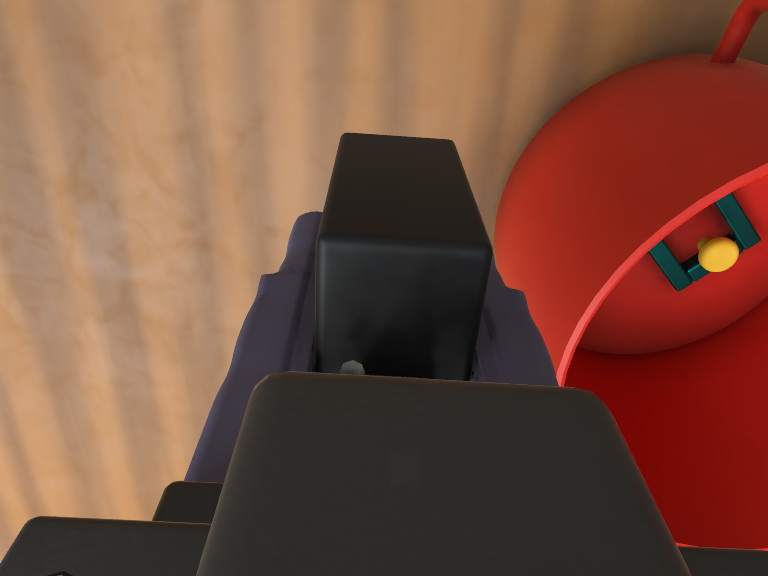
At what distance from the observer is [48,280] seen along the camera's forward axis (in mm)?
416

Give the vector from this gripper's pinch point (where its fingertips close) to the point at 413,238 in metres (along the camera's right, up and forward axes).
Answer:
(0.003, -0.005, -0.071)

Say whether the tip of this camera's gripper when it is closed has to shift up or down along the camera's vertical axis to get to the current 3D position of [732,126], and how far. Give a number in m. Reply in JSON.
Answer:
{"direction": "up", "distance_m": 0.050}

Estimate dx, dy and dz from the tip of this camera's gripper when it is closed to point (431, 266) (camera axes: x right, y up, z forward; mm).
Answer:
(6, -9, -70)

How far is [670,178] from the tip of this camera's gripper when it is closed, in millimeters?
126

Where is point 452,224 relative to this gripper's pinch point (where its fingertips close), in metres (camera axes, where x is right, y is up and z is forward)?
(0.011, -0.002, -0.065)

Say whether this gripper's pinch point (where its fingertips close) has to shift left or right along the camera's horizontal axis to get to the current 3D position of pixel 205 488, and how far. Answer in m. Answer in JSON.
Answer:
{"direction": "left", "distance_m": 0.024}

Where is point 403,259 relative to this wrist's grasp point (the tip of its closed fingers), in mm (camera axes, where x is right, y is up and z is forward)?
(2, -8, -70)

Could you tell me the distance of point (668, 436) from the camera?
1.203ft

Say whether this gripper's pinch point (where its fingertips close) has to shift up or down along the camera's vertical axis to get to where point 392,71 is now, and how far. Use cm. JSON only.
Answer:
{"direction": "up", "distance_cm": 11.5}

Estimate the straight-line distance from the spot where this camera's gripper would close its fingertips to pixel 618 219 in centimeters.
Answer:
11.4

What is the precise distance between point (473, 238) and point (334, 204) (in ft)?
0.088

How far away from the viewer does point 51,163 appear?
37.3cm

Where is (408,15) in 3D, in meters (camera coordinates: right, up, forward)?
(0.014, 0.154, 0.330)

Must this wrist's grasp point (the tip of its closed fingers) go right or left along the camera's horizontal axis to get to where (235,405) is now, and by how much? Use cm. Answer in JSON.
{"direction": "left", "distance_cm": 2.5}

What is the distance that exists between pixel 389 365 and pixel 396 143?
0.062 metres

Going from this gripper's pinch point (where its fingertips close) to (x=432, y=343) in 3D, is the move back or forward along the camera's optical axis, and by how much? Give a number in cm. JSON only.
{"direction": "back", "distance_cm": 6.2}

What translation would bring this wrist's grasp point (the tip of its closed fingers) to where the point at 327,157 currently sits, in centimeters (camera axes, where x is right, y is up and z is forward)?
(-3.7, 7.0, 20.3)

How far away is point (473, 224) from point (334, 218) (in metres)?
0.025

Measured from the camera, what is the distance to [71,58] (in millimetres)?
342
